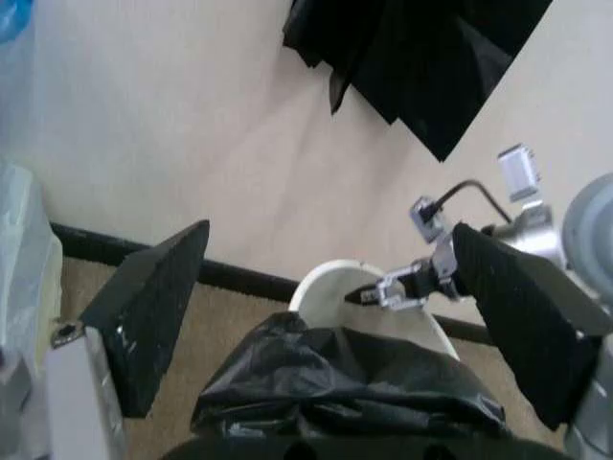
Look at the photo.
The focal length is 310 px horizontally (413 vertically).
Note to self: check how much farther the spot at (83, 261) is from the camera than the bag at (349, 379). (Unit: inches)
11.1 in
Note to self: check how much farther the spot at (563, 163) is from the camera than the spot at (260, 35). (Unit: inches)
7.9 in
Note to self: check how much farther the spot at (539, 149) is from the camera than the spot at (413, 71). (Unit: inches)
6.8 in
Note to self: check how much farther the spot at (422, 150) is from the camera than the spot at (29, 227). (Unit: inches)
5.5 in
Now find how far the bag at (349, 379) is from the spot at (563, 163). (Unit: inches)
24.3 in
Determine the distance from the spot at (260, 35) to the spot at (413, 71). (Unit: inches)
8.2 in
